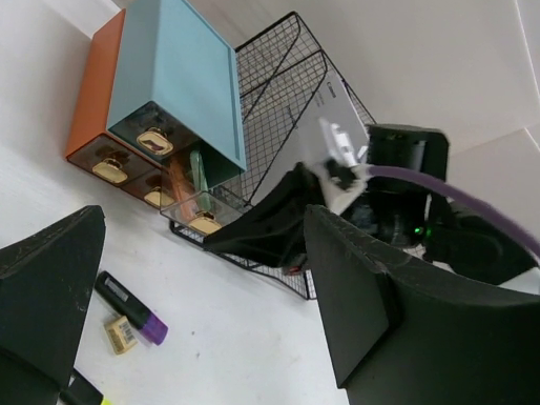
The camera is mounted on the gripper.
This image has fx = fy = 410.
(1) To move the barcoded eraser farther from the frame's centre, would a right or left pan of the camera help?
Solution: right
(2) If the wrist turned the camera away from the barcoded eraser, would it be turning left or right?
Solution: right
